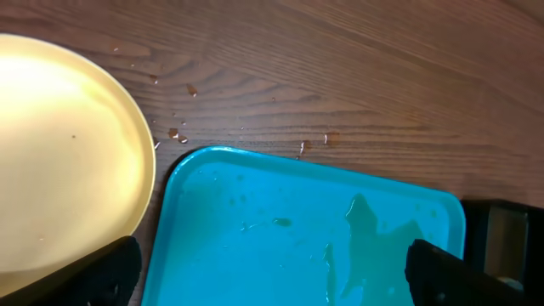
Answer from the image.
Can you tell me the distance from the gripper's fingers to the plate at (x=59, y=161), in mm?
214 mm
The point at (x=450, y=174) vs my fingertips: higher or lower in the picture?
higher
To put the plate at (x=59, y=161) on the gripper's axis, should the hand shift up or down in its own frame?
down
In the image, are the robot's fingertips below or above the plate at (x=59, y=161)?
below
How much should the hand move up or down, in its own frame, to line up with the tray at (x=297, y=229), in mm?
down by 139 mm
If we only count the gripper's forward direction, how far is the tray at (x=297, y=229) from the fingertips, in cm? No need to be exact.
17 cm
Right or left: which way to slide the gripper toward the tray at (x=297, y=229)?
right
